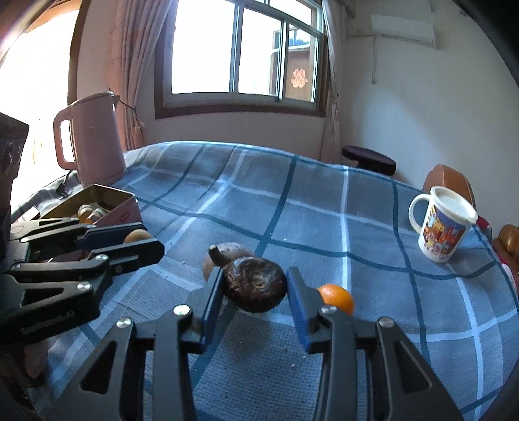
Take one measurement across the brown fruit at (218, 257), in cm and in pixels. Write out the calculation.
True span ≈ 4.0 cm
Edge pixels: (202, 266), (243, 245)
Apparent span = √((243 − 202)² + (266 − 245)²) = 46 px
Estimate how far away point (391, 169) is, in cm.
155.8
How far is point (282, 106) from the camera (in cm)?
158.2
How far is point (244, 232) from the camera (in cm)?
25.7
